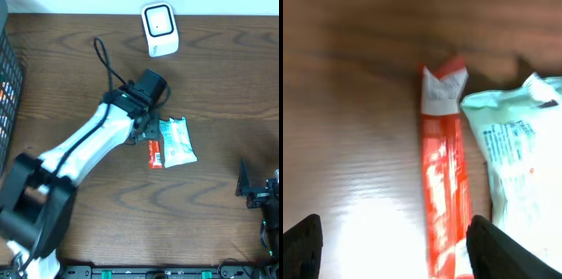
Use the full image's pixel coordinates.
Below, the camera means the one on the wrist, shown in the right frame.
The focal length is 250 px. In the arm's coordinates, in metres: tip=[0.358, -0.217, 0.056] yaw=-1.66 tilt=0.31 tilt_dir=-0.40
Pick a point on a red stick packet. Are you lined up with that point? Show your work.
Red stick packet: pixel (441, 182)
Spot straight below the gripper: (381, 178)
Error right in the picture ≈ 0.033 m
Error up in the picture ≈ 0.003 m
Picture right, in the arm's axes = (cos(yaw), sin(yaw)) = (cos(-1.66), sin(-1.66)) = (-0.089, -0.996)
Picture up, in the arm's axes = (-sin(yaw), cos(yaw)) = (0.996, -0.089)
Move = error right × picture right + error up × picture up = 0.033 × (-0.089, -0.996) + 0.003 × (0.996, -0.089) = (0.000, -0.033) m
Goal = tip + move = (0.358, -0.217) + (0.000, -0.033) = (0.358, -0.250) m
Distance to move = √(0.000² + (-0.033)²) = 0.033 m
Lined up (within 0.02 m)? 0.033 ≥ 0.02, so no
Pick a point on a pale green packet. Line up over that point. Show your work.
Pale green packet: pixel (546, 163)
Spot straight below the gripper: (381, 178)
Error right in the picture ≈ 0.086 m
Error up in the picture ≈ 0.016 m
Picture right, in the arm's axes = (cos(yaw), sin(yaw)) = (cos(-1.66), sin(-1.66)) = (-0.089, -0.996)
Picture up, in the arm's axes = (-sin(yaw), cos(yaw)) = (0.996, -0.089)
Move = error right × picture right + error up × picture up = 0.086 × (-0.089, -0.996) + 0.016 × (0.996, -0.089) = (0.008, -0.087) m
Goal = tip + move = (0.358, -0.217) + (0.008, -0.087) = (0.366, -0.304) m
Distance to move = √(0.008² + (-0.087)²) = 0.087 m
Lined up before the move (within 0.02 m)? 0.087 ≥ 0.02, so no
